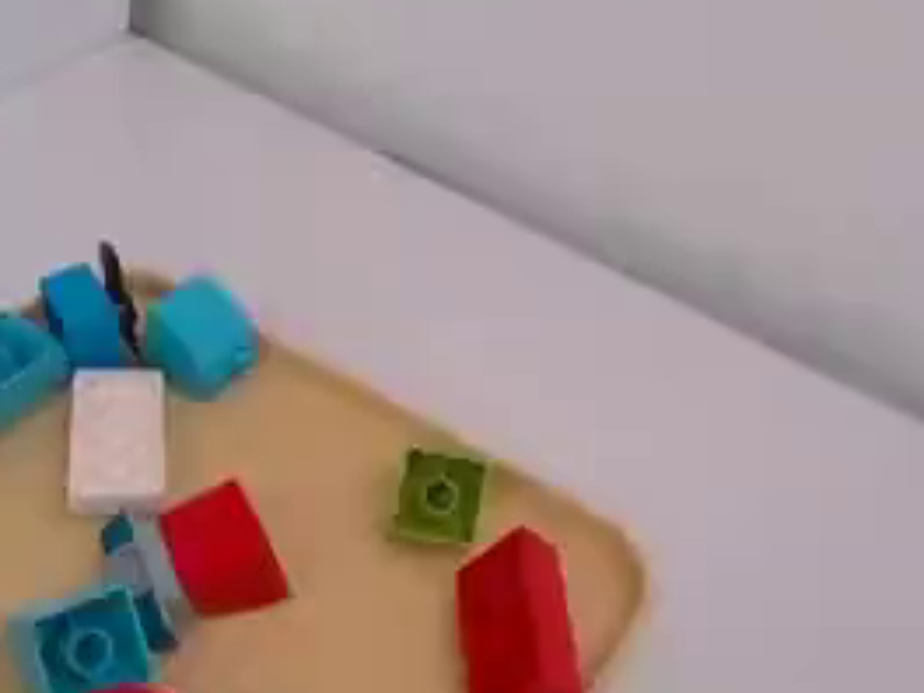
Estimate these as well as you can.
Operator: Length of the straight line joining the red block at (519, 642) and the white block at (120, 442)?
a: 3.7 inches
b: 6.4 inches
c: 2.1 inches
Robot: b
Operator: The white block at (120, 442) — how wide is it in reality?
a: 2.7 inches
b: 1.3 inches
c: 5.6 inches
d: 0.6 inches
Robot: b
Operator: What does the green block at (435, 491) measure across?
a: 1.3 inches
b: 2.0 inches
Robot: a
